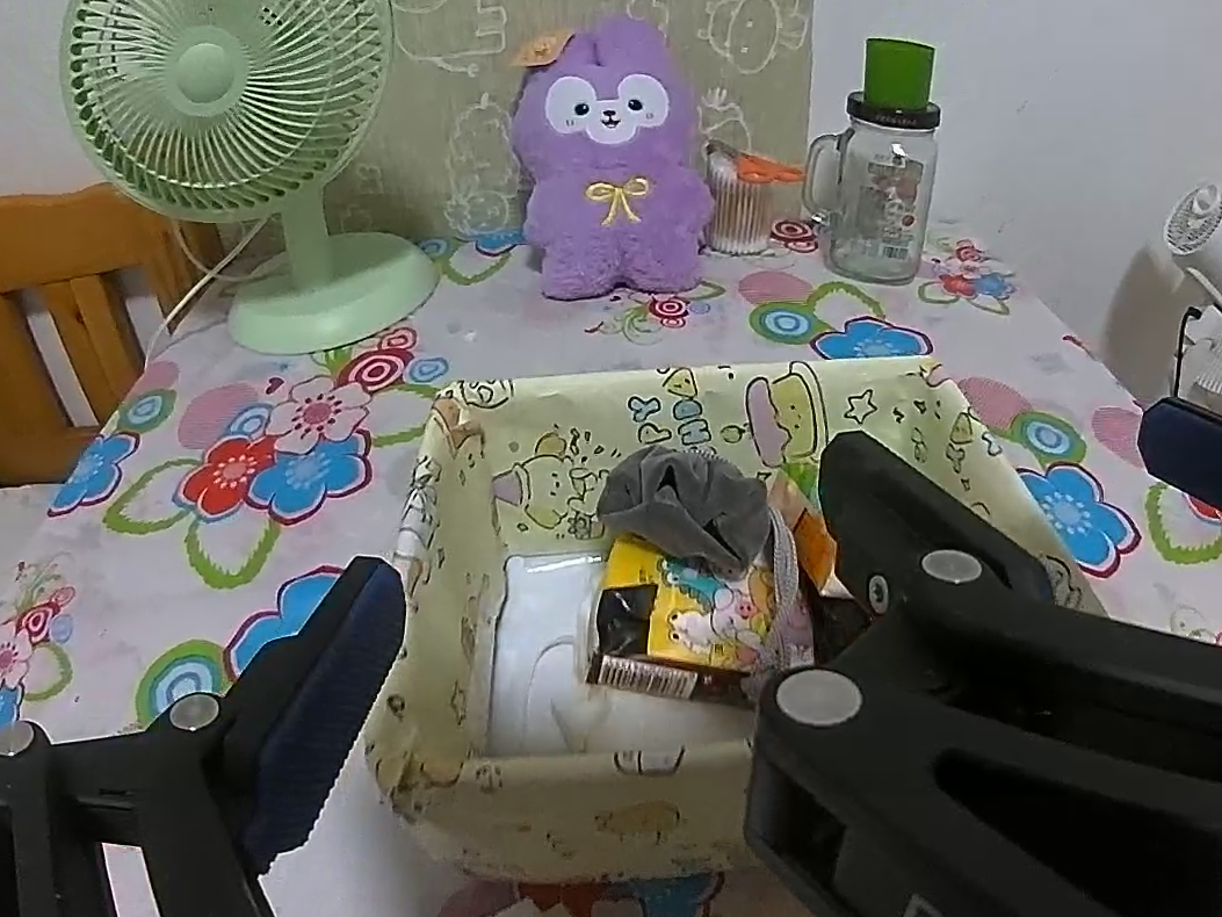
Would you mind estimating how wide the grey pouch is, in inches? Answer: My estimate is 1.3 inches.
How long does the grey pouch measure from end to end, in inches? Answer: close to 2.2 inches
Could you figure out which of the grey pouch and the green fan is farther away? Answer: That's the green fan.
